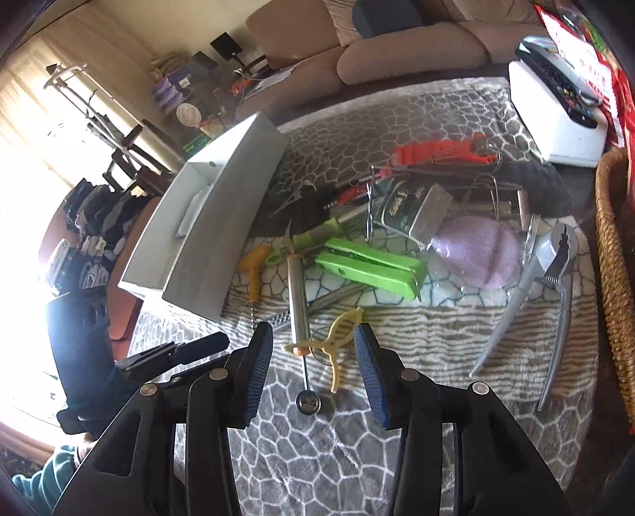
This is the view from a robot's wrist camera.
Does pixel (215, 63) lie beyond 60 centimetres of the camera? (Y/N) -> Y
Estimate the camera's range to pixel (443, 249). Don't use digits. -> Twenty centimetres
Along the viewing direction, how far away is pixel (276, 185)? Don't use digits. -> Forty-five centimetres
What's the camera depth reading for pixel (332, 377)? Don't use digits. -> Twenty-two centimetres
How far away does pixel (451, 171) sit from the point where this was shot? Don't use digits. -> Twenty-five centimetres
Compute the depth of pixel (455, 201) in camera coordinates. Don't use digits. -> Twenty-three centimetres
